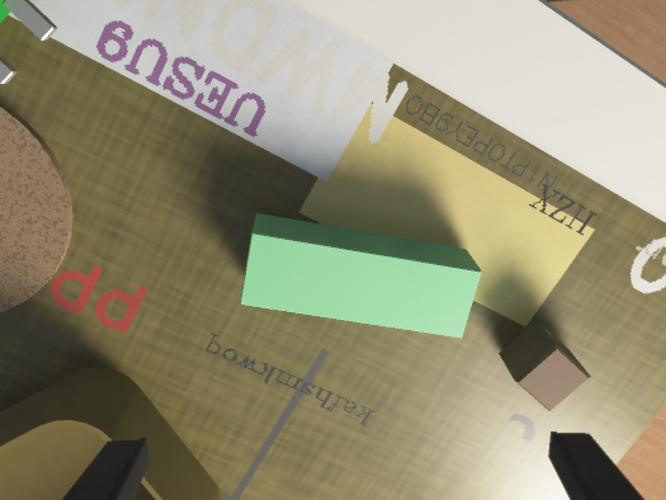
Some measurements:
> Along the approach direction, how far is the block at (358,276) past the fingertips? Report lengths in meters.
0.100 meters
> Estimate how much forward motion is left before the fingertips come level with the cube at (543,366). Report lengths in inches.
4.2 inches
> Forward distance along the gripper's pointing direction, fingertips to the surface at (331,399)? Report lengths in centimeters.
12.5 centimeters
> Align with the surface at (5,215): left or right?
Left
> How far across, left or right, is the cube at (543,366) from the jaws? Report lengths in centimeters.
Right 8.3 centimeters
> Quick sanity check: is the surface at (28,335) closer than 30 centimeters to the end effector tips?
Yes
